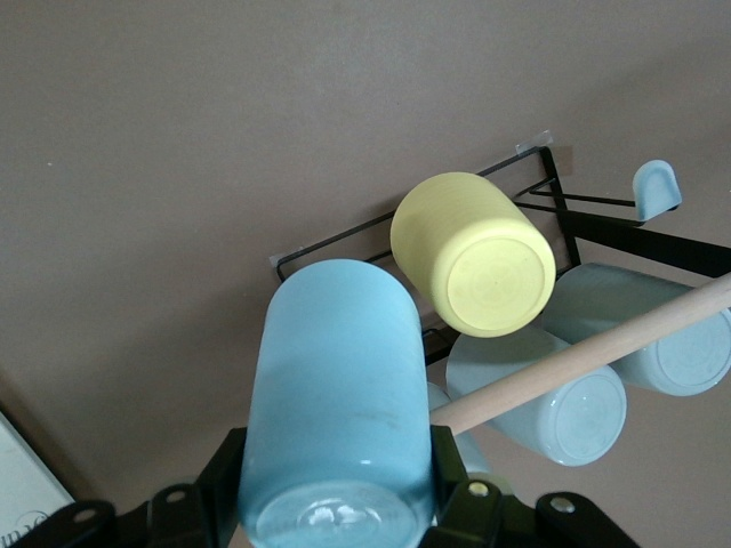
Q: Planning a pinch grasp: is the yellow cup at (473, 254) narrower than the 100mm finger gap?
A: yes
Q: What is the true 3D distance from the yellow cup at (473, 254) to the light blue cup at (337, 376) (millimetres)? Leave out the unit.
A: 88
